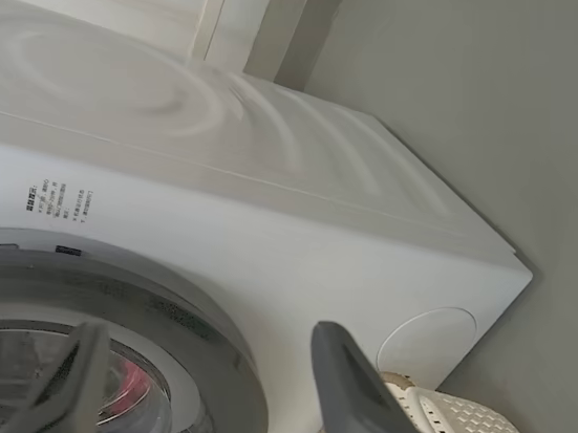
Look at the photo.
Operator: Camera-wise, point 8,56 or point 532,178, which is closer? Reply in plain English.
Robot: Pretty sure it's point 8,56.
Operator: I want to know how far point 99,37 is from the camera. Round it. Reply in plain English.
Robot: 68 centimeters, roughly.
Operator: Tell me the distance from the viewpoint to point 486,176. Round it. Reply in plain English.
Robot: Point 486,176 sits about 69 centimeters away.
